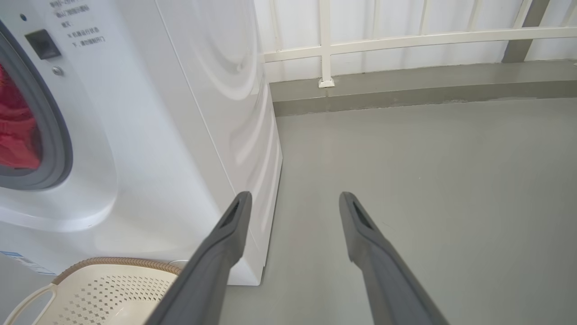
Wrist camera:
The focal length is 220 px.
Based on this photo, what's the distance between pixel (319, 213) and pixel (459, 146)? (in inches)
20.9 inches
Checking: how far is pixel (426, 188) from my camera right now? (in inches)
23.8 inches
distance camera pixel (438, 49)
(in inches)
40.0 inches
Pixel (253, 178) and pixel (459, 146): which of them is farther from the lens?
pixel (459, 146)
Depth check: which is nearer the camera, pixel (230, 189) or pixel (319, 213)?
pixel (230, 189)
How far is pixel (309, 266) from me, looking through this camera? (in inches)
19.3 inches
How far is pixel (309, 266) away from pixel (426, 188)? (in inches)
15.5 inches
